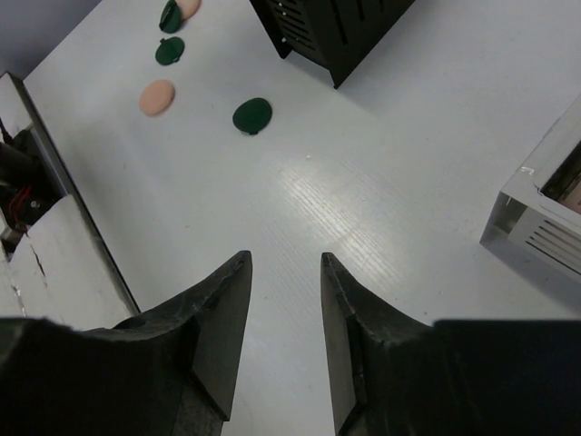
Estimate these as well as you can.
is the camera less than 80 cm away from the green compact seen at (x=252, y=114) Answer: Yes
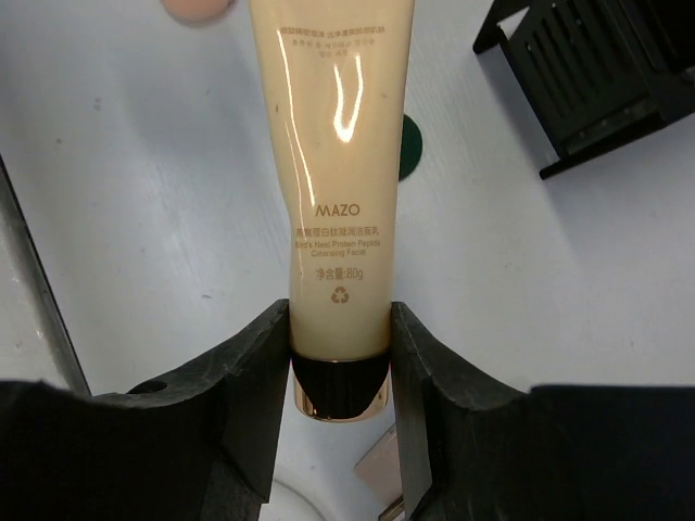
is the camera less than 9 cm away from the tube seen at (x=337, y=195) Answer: No
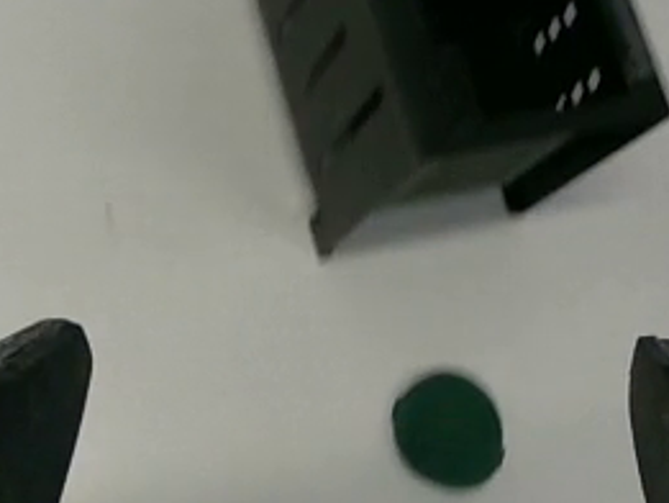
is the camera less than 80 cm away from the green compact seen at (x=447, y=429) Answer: Yes
